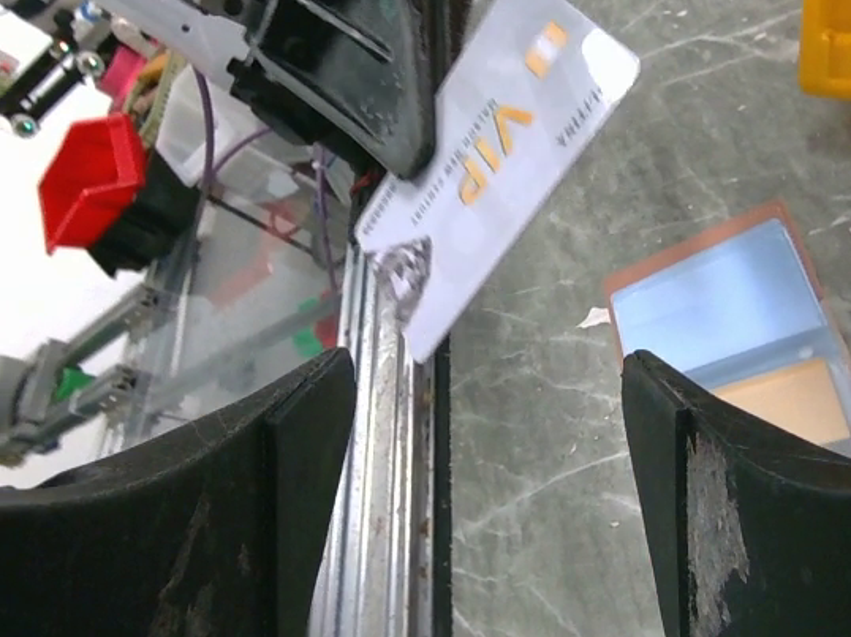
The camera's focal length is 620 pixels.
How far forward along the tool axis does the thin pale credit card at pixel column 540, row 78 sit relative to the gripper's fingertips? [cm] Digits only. 3.9
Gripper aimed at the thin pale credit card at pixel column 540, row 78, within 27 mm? no
